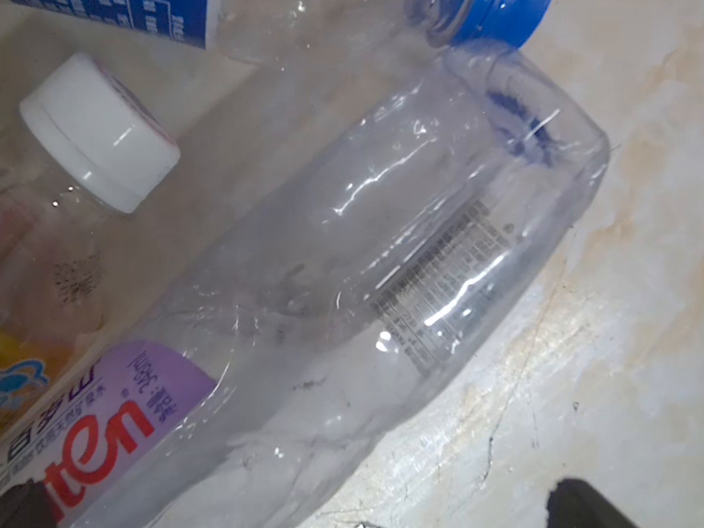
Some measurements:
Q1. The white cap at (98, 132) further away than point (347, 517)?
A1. nope

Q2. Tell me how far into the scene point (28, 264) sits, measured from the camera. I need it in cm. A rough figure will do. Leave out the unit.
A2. 10

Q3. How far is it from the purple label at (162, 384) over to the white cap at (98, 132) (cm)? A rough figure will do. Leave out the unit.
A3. 5

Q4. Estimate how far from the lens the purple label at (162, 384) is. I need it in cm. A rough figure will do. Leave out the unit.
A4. 10

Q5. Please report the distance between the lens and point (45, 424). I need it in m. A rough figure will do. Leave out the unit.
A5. 0.10

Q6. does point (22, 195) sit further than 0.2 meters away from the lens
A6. nope

